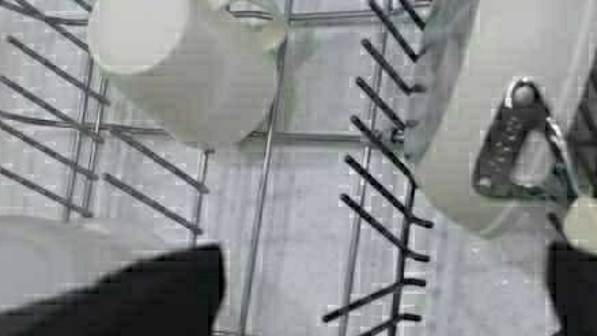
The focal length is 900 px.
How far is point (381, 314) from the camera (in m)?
0.495
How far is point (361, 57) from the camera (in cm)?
52.3
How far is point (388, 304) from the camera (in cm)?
49.3
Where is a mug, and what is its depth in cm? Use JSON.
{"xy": [197, 70], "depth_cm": 45.9}
